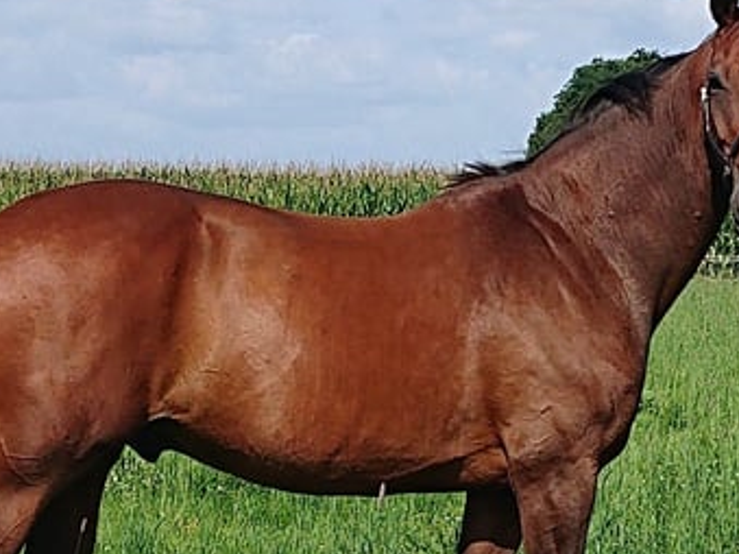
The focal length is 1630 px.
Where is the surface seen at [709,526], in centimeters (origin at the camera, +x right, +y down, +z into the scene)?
(173, 127, 827)

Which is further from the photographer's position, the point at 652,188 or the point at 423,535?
the point at 423,535

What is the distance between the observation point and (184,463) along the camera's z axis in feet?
36.1

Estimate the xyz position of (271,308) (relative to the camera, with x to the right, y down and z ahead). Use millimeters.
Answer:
(-325, 105, 5391)

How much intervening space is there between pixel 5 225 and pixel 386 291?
129 centimetres

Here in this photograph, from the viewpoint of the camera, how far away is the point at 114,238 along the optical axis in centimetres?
531

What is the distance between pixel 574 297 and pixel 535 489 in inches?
27.0

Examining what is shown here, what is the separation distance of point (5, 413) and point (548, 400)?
1817 millimetres

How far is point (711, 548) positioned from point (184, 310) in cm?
355

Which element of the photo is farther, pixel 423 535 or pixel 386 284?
pixel 423 535

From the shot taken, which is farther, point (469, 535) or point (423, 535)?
point (423, 535)

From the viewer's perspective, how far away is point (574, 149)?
19.6 ft

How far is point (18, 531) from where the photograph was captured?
526 centimetres

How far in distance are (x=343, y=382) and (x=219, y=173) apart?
41.7 m

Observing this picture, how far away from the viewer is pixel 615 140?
19.4 ft

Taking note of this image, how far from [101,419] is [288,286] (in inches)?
29.9

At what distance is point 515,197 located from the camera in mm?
5921

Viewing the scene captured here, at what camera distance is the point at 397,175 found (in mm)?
45182

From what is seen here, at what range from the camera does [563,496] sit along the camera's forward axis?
5541mm

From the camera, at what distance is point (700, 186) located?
584 centimetres

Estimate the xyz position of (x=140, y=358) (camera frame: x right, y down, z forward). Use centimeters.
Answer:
(-75, 27, 530)
